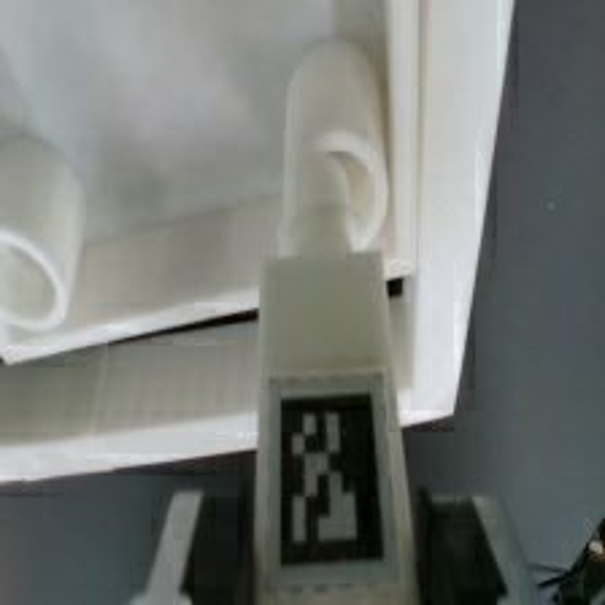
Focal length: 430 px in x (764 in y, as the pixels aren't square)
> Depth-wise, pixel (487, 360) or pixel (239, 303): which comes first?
pixel (239, 303)
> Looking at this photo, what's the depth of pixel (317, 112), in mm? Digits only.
128
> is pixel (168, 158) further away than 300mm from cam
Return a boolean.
false
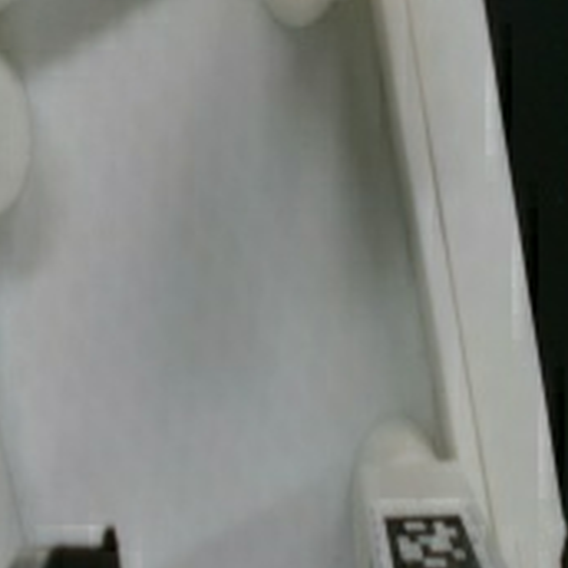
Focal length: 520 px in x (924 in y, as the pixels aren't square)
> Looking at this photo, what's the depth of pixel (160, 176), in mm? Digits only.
184
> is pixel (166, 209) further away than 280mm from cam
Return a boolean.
false
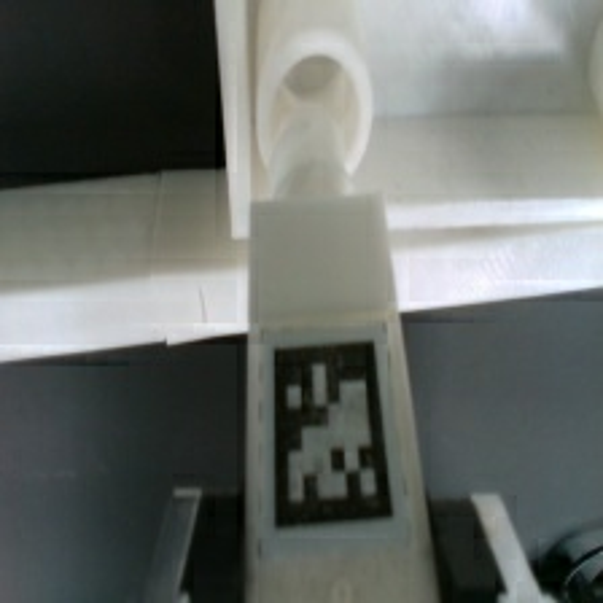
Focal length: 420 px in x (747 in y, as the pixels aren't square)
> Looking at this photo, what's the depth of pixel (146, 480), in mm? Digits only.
270
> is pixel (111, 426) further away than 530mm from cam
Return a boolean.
false
